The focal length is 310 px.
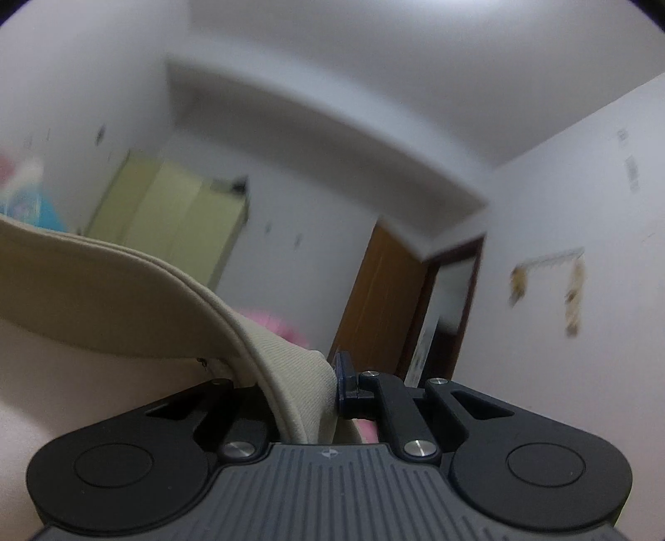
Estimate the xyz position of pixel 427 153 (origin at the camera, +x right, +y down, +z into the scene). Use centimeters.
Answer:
(67.2, -91.7, 195.5)

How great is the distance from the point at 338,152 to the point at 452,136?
97.4 cm

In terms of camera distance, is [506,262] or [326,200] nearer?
[506,262]

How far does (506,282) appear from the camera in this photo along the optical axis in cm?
152.7

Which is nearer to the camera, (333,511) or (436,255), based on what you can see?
(333,511)

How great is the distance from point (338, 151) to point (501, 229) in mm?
1503

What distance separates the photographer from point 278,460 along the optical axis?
5.3 centimetres

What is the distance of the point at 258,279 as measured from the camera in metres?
2.276

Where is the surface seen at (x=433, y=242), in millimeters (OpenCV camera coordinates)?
(901, -377, 2618)

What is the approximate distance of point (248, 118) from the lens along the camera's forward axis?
2.372m

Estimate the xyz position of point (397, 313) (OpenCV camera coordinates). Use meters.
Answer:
(0.524, 0.223, 2.419)

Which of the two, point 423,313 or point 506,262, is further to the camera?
point 423,313

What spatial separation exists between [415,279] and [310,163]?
1300 millimetres

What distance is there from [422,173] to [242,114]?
1.616m

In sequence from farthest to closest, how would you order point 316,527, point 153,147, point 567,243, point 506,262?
point 153,147
point 506,262
point 567,243
point 316,527

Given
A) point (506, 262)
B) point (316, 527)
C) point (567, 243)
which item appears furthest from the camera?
point (506, 262)

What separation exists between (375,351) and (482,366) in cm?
94.1

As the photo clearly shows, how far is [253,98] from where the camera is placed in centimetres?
207.8

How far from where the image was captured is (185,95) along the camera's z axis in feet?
7.209

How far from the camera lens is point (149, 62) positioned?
1458 millimetres

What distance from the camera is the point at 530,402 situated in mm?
1053

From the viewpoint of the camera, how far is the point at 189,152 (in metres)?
2.259

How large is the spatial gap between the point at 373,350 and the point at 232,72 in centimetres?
227.5
